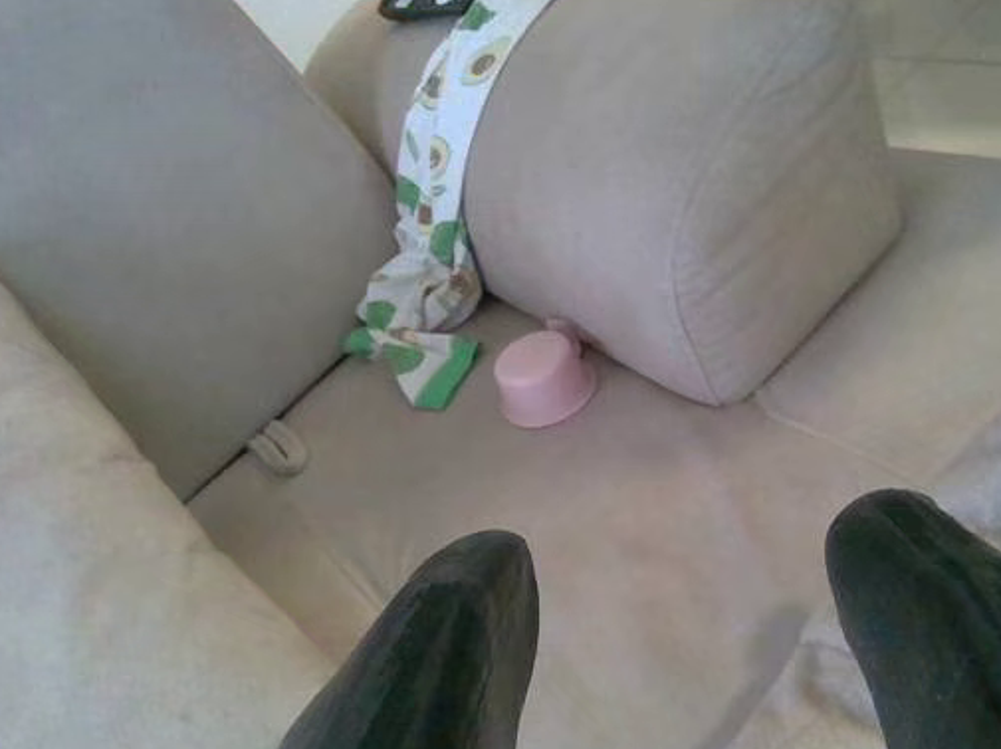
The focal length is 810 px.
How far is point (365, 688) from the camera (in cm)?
6.6
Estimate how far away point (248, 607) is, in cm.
50.4
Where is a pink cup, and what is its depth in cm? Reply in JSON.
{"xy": [546, 379], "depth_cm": 60.3}
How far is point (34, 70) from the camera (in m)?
0.670
